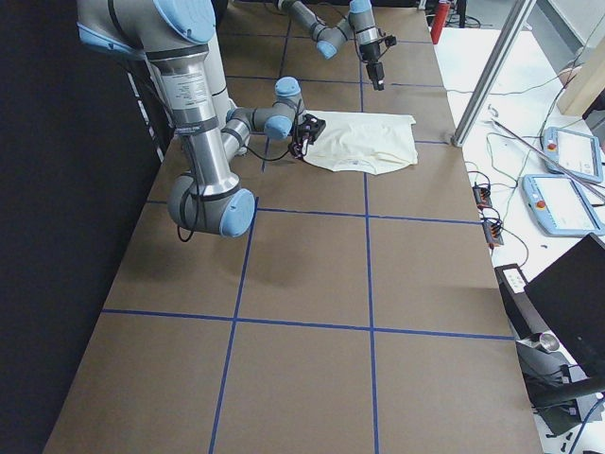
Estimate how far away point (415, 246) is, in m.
1.166
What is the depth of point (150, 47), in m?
0.619
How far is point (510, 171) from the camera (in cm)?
150.1
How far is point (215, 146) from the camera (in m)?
0.740
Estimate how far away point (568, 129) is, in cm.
165.9
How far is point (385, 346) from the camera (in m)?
0.978
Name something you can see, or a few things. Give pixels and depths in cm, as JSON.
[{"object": "black monitor", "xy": [570, 292], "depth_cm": 86.1}, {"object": "aluminium frame post", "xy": [507, 41], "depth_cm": 107.3}, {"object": "silver metal cup", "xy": [548, 341], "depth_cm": 106.2}, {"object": "red cylinder", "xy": [441, 14], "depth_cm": 195.8}, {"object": "long reacher grabber tool", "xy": [579, 180], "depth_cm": 142.8}]
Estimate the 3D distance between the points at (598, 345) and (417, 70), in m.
1.422
